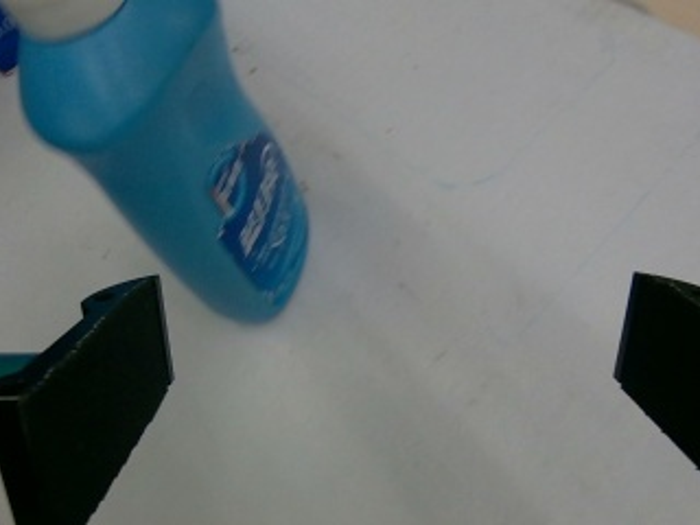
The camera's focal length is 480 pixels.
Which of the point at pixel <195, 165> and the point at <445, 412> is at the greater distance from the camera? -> the point at <445, 412>
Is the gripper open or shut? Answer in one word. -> Open
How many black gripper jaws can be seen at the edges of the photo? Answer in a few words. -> Two gripper jaws
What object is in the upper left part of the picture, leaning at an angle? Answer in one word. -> Bottle
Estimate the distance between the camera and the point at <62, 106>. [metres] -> approx. 0.144m
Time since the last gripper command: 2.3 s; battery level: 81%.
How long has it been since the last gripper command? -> It has been 2.3 seconds since the last gripper command.
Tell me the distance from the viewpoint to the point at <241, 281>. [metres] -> approx. 0.226m
